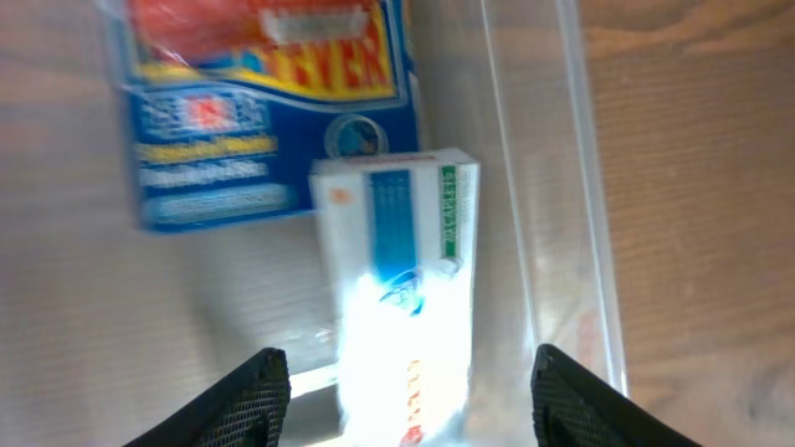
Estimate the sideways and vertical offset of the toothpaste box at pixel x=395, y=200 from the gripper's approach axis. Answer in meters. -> left 0.001 meters, then up 0.024 meters
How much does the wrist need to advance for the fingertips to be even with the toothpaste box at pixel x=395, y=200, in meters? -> 0.044 meters
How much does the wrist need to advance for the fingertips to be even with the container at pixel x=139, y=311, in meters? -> 0.063 meters
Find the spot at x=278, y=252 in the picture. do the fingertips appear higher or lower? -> lower
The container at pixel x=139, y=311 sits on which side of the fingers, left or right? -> left
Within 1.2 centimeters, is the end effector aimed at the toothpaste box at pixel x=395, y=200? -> no
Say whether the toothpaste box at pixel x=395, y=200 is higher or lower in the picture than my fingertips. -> higher
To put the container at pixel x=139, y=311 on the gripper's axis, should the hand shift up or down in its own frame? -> down
